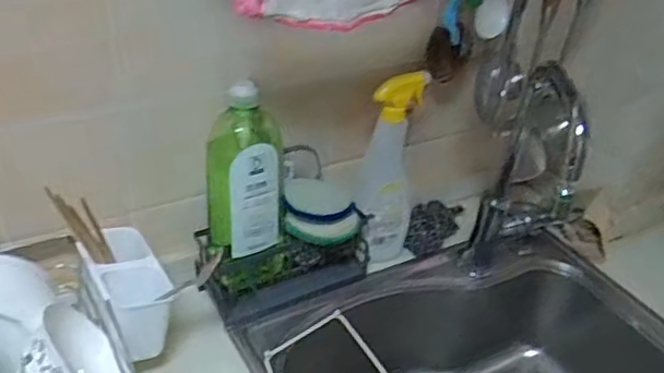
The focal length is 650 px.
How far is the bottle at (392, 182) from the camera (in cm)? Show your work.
Endpoints: (401, 73), (374, 265)
True span: about 27.3 cm
Span in the image = sqrt((401 - 374)^2 + (265 - 73)^2) = 194 px
Depth = focal length * true span / span in the image = 650 * 27.3 / 194 = 91.5 cm
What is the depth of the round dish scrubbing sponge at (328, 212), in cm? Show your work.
Endpoints: (283, 215), (363, 216)
True span: about 10.9 cm
Span in the image = sqrt((363 - 283)^2 + (216 - 215)^2) = 80 px
Depth = focal length * true span / span in the image = 650 * 10.9 / 80 = 88.6 cm
